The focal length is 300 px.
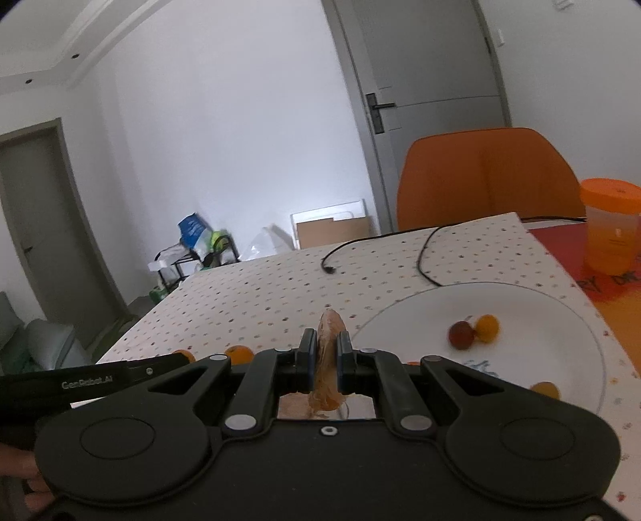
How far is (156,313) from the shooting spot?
0.505m

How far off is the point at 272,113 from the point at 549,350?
178.0 centimetres

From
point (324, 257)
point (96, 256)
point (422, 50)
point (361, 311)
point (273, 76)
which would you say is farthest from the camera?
point (96, 256)

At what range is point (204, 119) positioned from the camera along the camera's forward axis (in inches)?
65.41

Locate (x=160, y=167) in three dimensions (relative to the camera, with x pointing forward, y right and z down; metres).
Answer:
(1.861, -1.236, -0.720)

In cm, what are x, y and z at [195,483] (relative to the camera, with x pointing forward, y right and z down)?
(3.7, -2.3, 3.7)

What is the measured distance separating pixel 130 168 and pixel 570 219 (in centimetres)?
260.4

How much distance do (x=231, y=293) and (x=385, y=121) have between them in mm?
1388

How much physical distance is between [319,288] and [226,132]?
5.422 ft

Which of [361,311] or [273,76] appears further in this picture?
[273,76]

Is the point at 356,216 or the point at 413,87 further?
the point at 356,216

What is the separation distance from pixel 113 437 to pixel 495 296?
11.65 inches

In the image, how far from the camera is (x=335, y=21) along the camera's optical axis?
126.5 centimetres

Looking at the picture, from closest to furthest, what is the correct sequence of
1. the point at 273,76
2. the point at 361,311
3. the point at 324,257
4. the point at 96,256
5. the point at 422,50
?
1. the point at 361,311
2. the point at 324,257
3. the point at 422,50
4. the point at 273,76
5. the point at 96,256

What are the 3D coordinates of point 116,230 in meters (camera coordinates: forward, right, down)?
(2.165, -1.901, -0.319)

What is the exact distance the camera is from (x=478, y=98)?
131.6cm

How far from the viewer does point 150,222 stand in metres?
2.082

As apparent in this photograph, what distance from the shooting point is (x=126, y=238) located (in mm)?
2198

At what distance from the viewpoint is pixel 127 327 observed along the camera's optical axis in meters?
2.138

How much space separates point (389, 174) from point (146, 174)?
69.46 inches

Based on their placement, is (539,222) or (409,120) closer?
(539,222)

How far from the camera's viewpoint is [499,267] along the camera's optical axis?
1.153 feet

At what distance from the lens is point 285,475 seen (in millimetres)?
43
